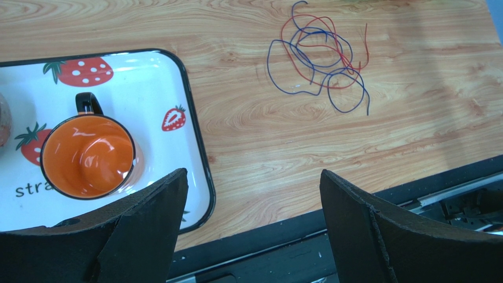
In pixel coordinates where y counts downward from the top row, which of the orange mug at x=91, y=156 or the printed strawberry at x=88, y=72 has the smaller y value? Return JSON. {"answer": "the printed strawberry"}
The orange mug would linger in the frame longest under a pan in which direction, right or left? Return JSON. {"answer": "left"}
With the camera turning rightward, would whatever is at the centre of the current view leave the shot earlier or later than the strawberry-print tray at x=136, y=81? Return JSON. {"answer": "later"}
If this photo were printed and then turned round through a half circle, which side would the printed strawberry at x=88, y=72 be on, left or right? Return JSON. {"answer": "right"}
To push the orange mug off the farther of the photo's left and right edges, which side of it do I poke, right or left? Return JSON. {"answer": "left"}
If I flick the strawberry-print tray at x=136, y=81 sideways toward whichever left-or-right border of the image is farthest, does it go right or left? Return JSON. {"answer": "right"}
